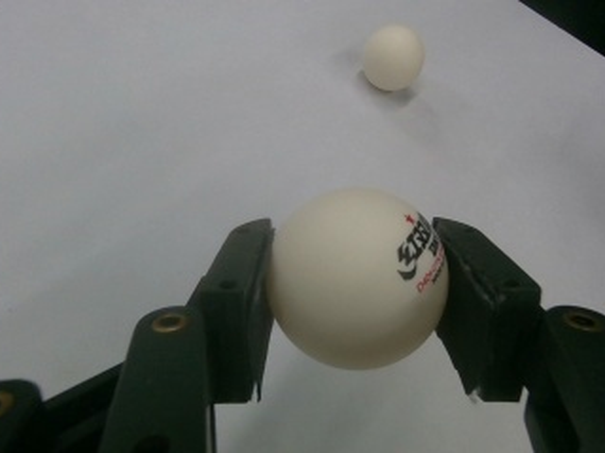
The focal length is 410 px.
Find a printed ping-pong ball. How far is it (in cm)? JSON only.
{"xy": [358, 270], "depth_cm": 6.2}
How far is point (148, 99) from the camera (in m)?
0.219
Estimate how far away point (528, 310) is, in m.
0.067
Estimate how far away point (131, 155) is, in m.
0.197
